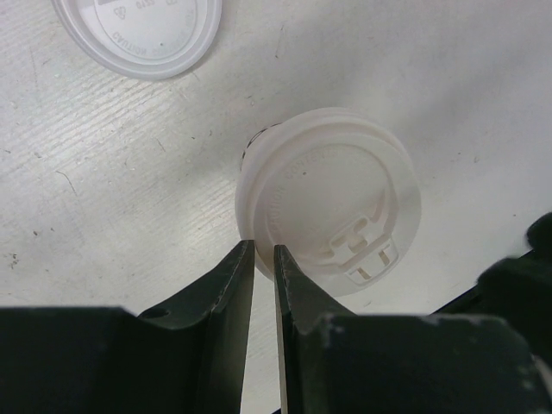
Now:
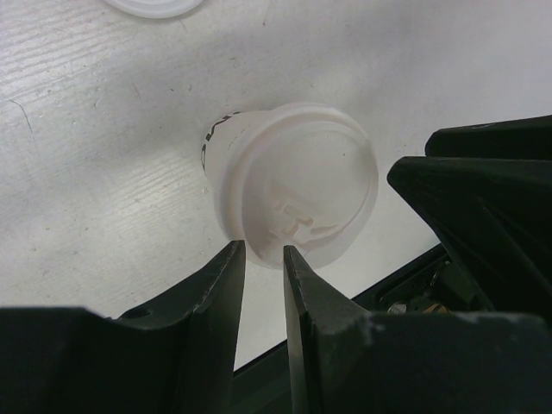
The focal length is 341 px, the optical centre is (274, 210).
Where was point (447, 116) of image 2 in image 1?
[511, 112]
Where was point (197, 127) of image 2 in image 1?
[223, 169]
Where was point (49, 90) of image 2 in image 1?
[86, 157]
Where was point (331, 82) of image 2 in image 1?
[359, 100]
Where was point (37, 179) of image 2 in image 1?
[86, 236]
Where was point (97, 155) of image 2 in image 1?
[134, 208]
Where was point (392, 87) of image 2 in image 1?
[433, 93]
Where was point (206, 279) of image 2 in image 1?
on the gripper
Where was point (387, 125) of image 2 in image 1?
[434, 135]
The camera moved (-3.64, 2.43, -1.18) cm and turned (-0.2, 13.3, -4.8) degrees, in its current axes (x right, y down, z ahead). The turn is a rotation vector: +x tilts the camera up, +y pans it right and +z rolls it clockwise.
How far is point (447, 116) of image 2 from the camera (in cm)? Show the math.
In image 1: (511, 112)
Lens distortion: small
With the camera's turn undone = (511, 112) rotated by (0.2, -13.3, 4.8) degrees = (415, 137)
Parallax in x = 415 - 447 = -32 px
Pixels from centre = 415 - 274 = 141 px
Depth = (focal length * move right - pixels from centre * move ahead) / parallax = (341 * (-3.64) - 141 * (-1.18)) / (-32) = (-1241.24 - (-166.38)) / (-32) = -1074.86 / (-32) = 33.6 cm
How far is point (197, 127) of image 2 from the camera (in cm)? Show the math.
In image 1: (223, 169)
Lens distortion: small
With the camera's turn undone = (223, 169) rotated by (0.2, -13.3, 4.8) degrees = (142, 157)
Parallax in x = 142 - 197 = -55 px
Pixels from centre = 142 - 274 = -132 px
Depth = (focal length * move right - pixels from centre * move ahead) / parallax = (341 * (-3.64) - (-132) * (-1.18)) / (-55) = (-1241.24 - 155.76) / (-55) = -1397 / (-55) = 25.4 cm
